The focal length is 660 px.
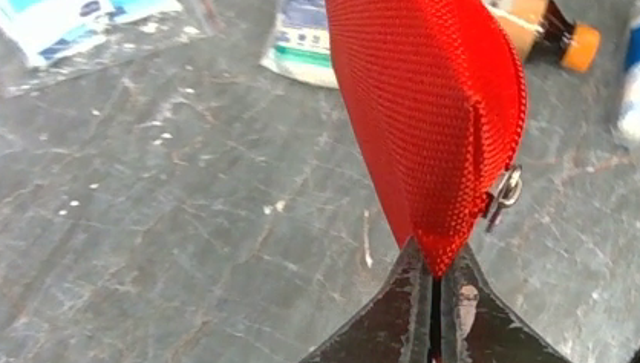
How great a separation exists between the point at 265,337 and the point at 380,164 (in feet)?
0.842

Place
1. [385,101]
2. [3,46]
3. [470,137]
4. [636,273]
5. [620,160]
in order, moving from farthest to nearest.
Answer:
1. [3,46]
2. [620,160]
3. [636,273]
4. [385,101]
5. [470,137]

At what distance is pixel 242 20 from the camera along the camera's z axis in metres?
0.434

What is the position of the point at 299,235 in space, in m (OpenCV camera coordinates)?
(-0.010, 0.030, 0.385)

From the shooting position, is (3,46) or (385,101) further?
(3,46)

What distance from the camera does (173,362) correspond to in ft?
1.194

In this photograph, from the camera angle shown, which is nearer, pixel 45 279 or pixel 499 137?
pixel 499 137

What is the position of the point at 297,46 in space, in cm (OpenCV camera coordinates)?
(-1.2, -8.2, 40.9)

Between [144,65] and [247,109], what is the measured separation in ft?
0.223

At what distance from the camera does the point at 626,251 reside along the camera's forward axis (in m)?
0.377

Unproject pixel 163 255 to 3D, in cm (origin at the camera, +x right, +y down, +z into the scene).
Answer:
(-8.3, 4.0, 38.3)

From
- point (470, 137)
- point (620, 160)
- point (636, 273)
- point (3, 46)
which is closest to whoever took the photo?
point (470, 137)

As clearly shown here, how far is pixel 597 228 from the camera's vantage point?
382 mm

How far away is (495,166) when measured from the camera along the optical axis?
0.103 meters

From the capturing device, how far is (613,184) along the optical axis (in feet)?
1.283

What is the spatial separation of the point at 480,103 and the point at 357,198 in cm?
29.6

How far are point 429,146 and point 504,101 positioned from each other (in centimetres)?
1.4

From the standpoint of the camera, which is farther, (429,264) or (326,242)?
(326,242)

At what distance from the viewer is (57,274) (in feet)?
1.250

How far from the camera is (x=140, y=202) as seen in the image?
394mm

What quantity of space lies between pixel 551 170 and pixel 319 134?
0.145 metres

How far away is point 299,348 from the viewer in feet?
1.194

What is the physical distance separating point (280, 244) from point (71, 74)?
16.2cm
